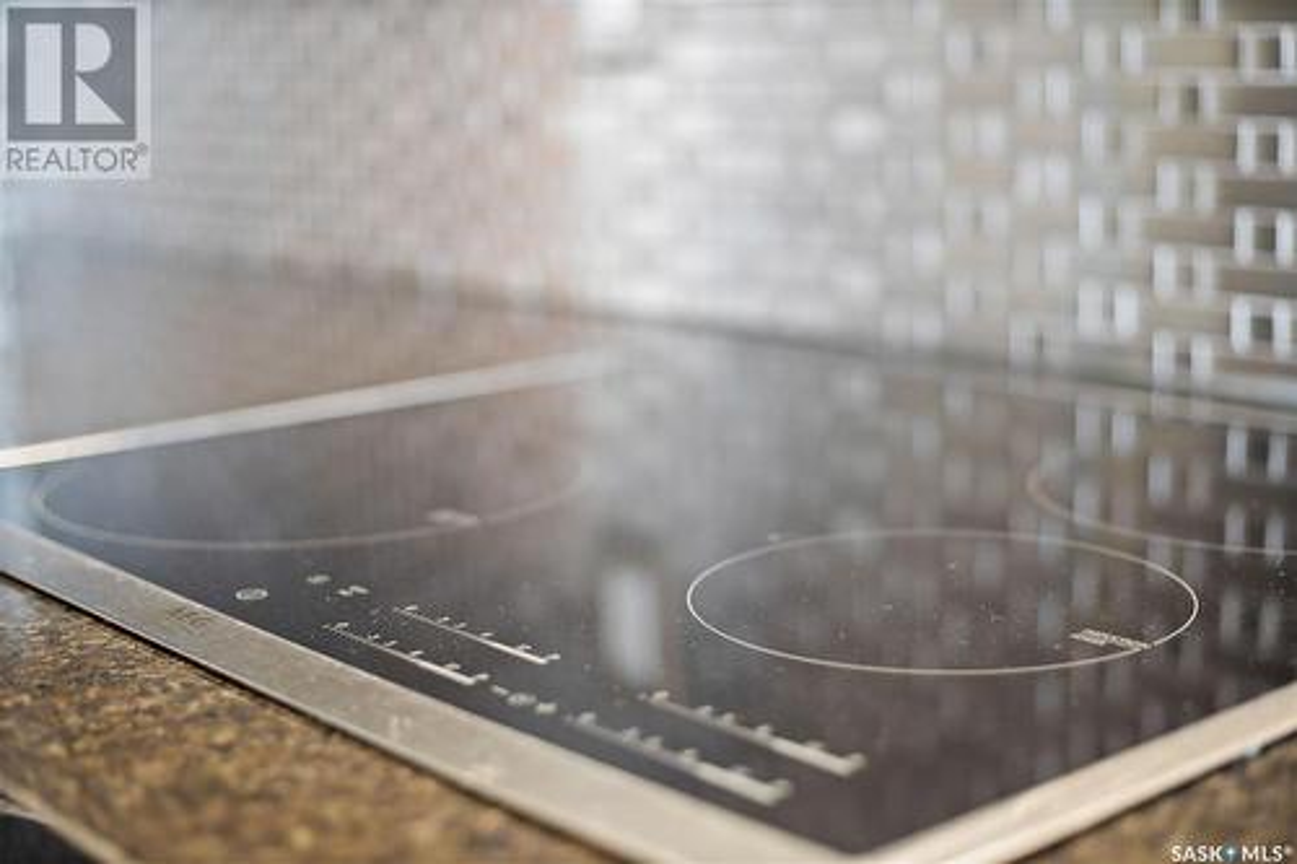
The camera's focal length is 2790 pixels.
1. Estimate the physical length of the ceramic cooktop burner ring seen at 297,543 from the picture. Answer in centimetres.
Around 21.7 centimetres.
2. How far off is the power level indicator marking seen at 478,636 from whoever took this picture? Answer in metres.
Around 0.956 metres.
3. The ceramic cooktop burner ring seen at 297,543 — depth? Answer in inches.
Around 42.7 inches.
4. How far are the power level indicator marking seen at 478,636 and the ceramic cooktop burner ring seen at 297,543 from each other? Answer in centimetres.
Around 15.2 centimetres.
